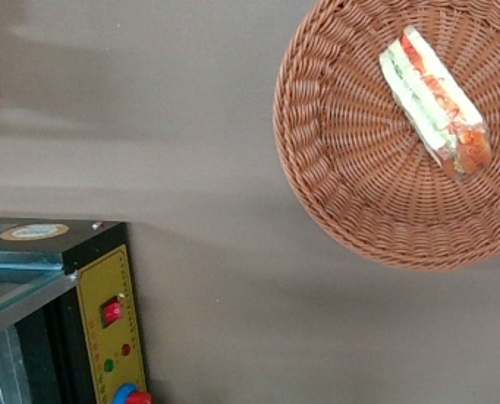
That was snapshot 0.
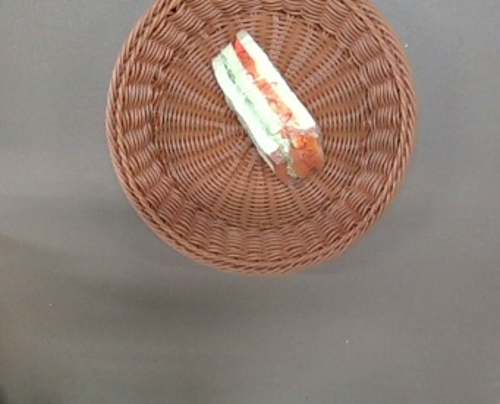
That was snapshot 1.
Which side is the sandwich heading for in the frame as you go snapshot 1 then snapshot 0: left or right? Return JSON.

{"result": "right"}

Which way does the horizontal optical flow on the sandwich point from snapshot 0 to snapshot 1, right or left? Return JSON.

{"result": "left"}

